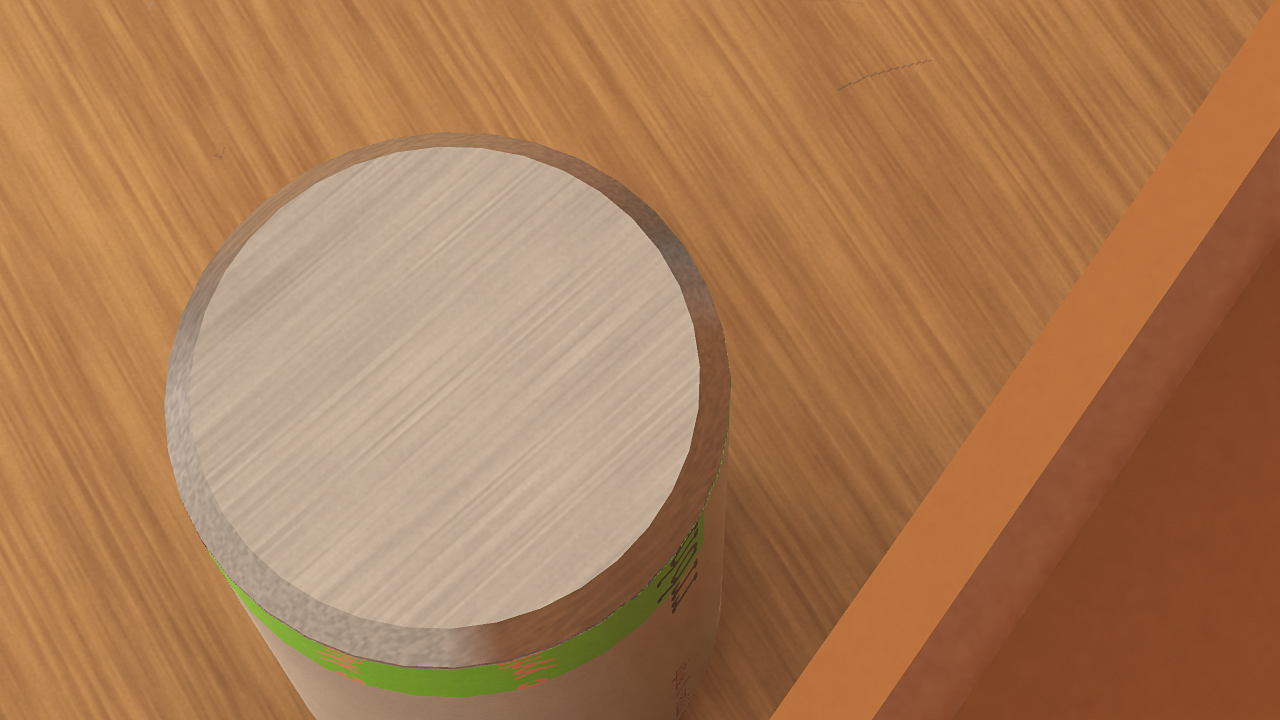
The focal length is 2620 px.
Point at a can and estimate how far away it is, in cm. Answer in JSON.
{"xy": [461, 436], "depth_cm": 33.6}
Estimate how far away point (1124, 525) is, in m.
0.44
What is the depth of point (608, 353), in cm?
33.9
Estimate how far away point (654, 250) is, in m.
0.34
